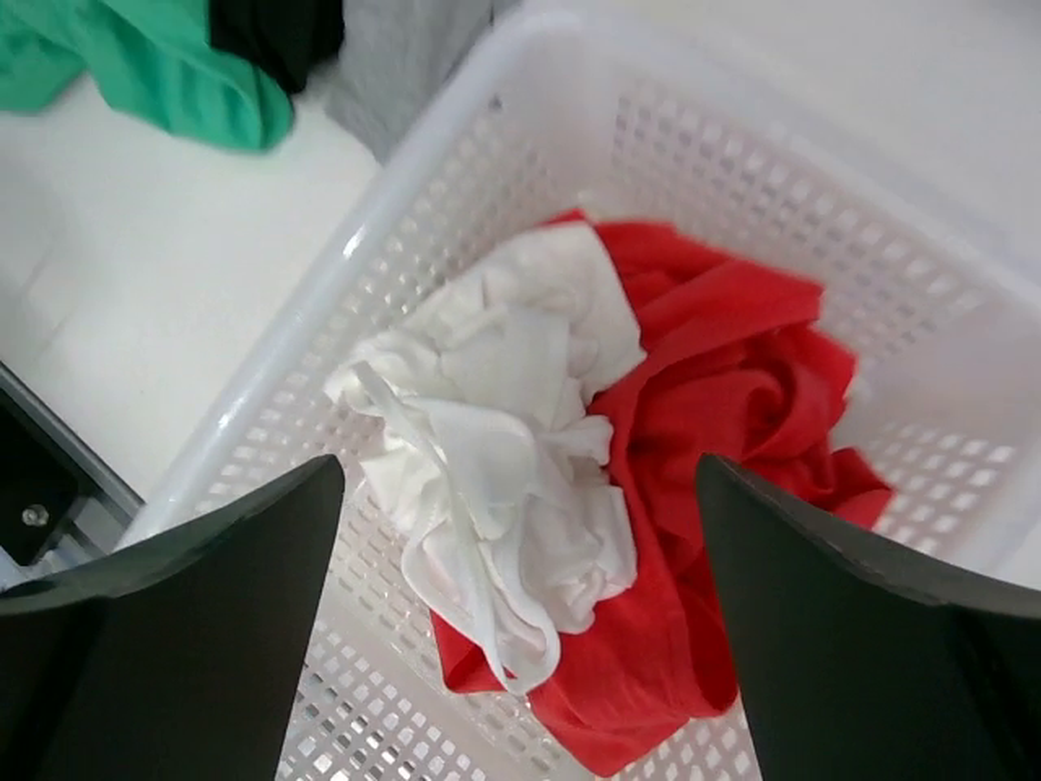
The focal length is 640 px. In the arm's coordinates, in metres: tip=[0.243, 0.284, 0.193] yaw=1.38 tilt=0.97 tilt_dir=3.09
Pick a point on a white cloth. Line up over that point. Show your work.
White cloth: at (490, 454)
Going straight down, the gripper lands at: (560, 463)
Error right in the image ≈ -0.023 m
Error up in the image ≈ 0.004 m
Image right, in the arm's axes = (cos(yaw), sin(yaw)) = (cos(1.38), sin(1.38)) = (0.190, 0.982)
Image up, in the arm's axes = (-sin(yaw), cos(yaw)) = (-0.982, 0.190)
Move = error right * image right + error up * image up = -0.023 * (0.190, 0.982) + 0.004 * (-0.982, 0.190) = (-0.008, -0.022) m
Goal = tip + move = (0.243, 0.284) + (-0.008, -0.022) = (0.235, 0.262) m
Distance to move = sqrt((-0.008)^2 + (-0.022)^2) = 0.023 m
Lined up to begin with (within 0.02 m)? 0.023 >= 0.02, so no
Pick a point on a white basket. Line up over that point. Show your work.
White basket: at (576, 106)
Going straight down, the gripper lands at: (560, 463)
Error right in the image ≈ 0.001 m
Error up in the image ≈ 0.159 m
Image right, in the arm's axes = (cos(yaw), sin(yaw)) = (cos(1.38), sin(1.38)) = (0.190, 0.982)
Image up, in the arm's axes = (-sin(yaw), cos(yaw)) = (-0.982, 0.190)
Move = error right * image right + error up * image up = 0.001 * (0.190, 0.982) + 0.159 * (-0.982, 0.190) = (-0.156, 0.031) m
Goal = tip + move = (0.243, 0.284) + (-0.156, 0.031) = (0.087, 0.315) m
Distance to move = sqrt((-0.156)^2 + 0.031^2) = 0.159 m
Lined up to begin with (within 0.02 m)? 0.159 >= 0.02, so no
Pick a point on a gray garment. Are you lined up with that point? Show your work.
Gray garment: at (402, 44)
Going straight down, the gripper lands at: (560, 463)
Error right in the image ≈ -0.098 m
Error up in the image ≈ 0.224 m
Image right, in the arm's axes = (cos(yaw), sin(yaw)) = (cos(1.38), sin(1.38)) = (0.190, 0.982)
Image up, in the arm's axes = (-sin(yaw), cos(yaw)) = (-0.982, 0.190)
Move = error right * image right + error up * image up = -0.098 * (0.190, 0.982) + 0.224 * (-0.982, 0.190) = (-0.239, -0.054) m
Goal = tip + move = (0.243, 0.284) + (-0.239, -0.054) = (0.004, 0.230) m
Distance to move = sqrt((-0.239)^2 + (-0.054)^2) = 0.245 m
Lined up (within 0.02 m)? 0.245 >= 0.02, so no
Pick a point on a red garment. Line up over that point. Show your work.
Red garment: at (739, 381)
Going straight down, the gripper lands at: (560, 463)
Error right in the image ≈ 0.064 m
Error up in the image ≈ 0.030 m
Image right, in the arm's axes = (cos(yaw), sin(yaw)) = (cos(1.38), sin(1.38)) = (0.190, 0.982)
Image up, in the arm's axes = (-sin(yaw), cos(yaw)) = (-0.982, 0.190)
Move = error right * image right + error up * image up = 0.064 * (0.190, 0.982) + 0.030 * (-0.982, 0.190) = (-0.017, 0.069) m
Goal = tip + move = (0.243, 0.284) + (-0.017, 0.069) = (0.226, 0.353) m
Distance to move = sqrt((-0.017)^2 + 0.069^2) = 0.071 m
Lined up to begin with (within 0.02 m)? 0.071 >= 0.02, so no
